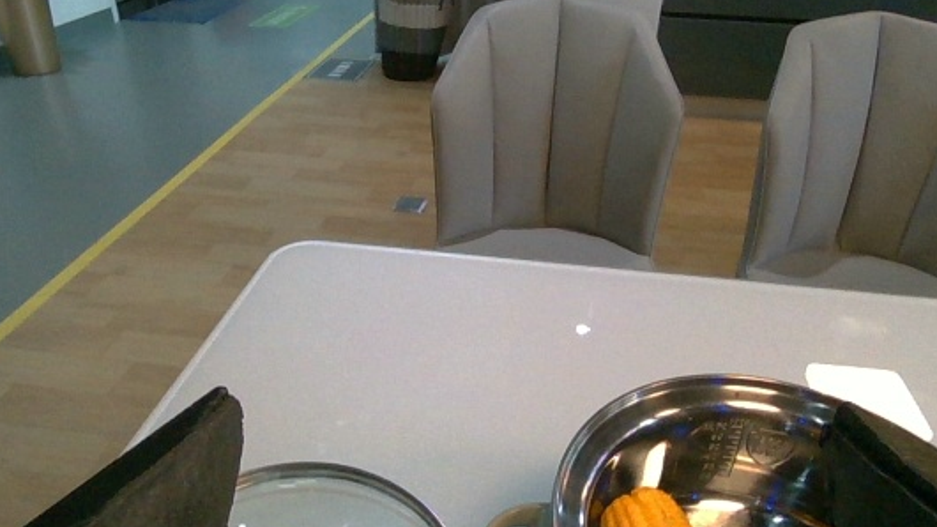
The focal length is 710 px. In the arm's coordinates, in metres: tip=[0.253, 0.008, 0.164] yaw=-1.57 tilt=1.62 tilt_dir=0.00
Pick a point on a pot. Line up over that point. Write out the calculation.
Pot: pixel (727, 441)
Where the gripper would land: below the picture
Offset right in the picture ≈ 0.161 m
Offset up in the picture ≈ 0.257 m
Picture right, in the arm's axes = (cos(yaw), sin(yaw)) = (cos(-1.57), sin(-1.57)) = (0.001, -1.000)
Picture up, in the arm's axes = (-sin(yaw), cos(yaw)) = (1.000, 0.001)
Move = offset right · picture right + offset up · picture up = 0.161 · (0.001, -1.000) + 0.257 · (1.000, 0.001) = (0.257, -0.161) m
Target = tip + move = (0.253, 0.008) + (0.257, -0.161) = (0.510, -0.153) m
Distance to move = √(0.257² + (-0.161)²) = 0.303 m
Already lined up (within 0.02 m)? 0.303 ≥ 0.02, so no
